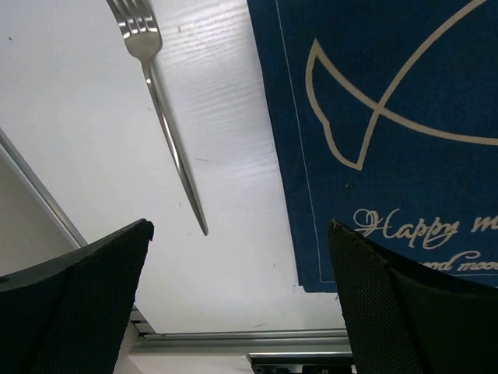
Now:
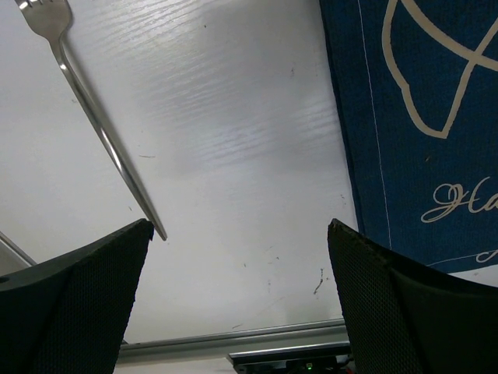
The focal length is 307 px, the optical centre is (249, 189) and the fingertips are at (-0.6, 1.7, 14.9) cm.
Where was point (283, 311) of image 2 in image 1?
[302, 315]
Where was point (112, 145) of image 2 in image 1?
[175, 147]
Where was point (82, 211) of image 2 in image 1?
[139, 203]
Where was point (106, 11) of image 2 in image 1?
[187, 41]
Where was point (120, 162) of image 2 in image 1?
[179, 162]
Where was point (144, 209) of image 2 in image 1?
[193, 205]
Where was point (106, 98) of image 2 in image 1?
[177, 108]
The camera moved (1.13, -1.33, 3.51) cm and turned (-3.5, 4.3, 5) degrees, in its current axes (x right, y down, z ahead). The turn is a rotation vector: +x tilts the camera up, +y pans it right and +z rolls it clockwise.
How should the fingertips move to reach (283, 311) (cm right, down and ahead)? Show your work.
Same point in image 1: (302, 315)
Lens distortion: small
Corrected for the turn = (302, 315) rotated by (3.5, -4.3, -5) degrees = (287, 288)
Disparity in y = 288 - 311 = -23 px
Pixels from centre = 288 - 189 = 99 px
Depth = (focal length · move down - pixels from centre · move ahead) / disparity = (307 · (-1.33) - 99 · 3.51) / (-23) = (-408.31 - 347.49) / (-23) = -755.8 / (-23) = 32.9 cm
Right of the camera = (x - centre x) · depth / focal length = (283 - 249) · 32.9 / 307 = 3.6 cm
Down from the camera = (y - centre y) · depth / focal length = (311 - 189) · 32.9 / 307 = 13.1 cm
Offset = (right, down, depth) - fingertips = (3.6, 13.1, 32.9) - (-0.6, 1.7, 14.9) = (4.2, 11.4, 18.0) cm
Between the fingers? no
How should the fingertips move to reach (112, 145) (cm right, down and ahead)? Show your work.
Same point in image 1: (175, 147)
Lens distortion: small
Corrected for the turn = (175, 147) rotated by (3.5, -4.3, -5) degrees = (145, 134)
Disparity in x = 145 - 112 = 33 px
Pixels from centre = 145 - 249 = -104 px
Depth = (focal length · move right - pixels from centre · move ahead) / disparity = (307 · 1.13 - (-104) · 3.51) / 33 = (346.91 - (-365.04)) / 33 = 711.95 / 33 = 21.6 cm
Right of the camera = (x - centre x) · depth / focal length = (112 - 249) · 21.6 / 307 = -9.6 cm
Down from the camera = (y - centre y) · depth / focal length = (145 - 189) · 21.6 / 307 = -3.1 cm
Offset = (right, down, depth) - fingertips = (-9.6, -3.1, 21.6) - (-0.6, 1.7, 14.9) = (-9.0, -4.8, 6.7) cm
Between the fingers? no
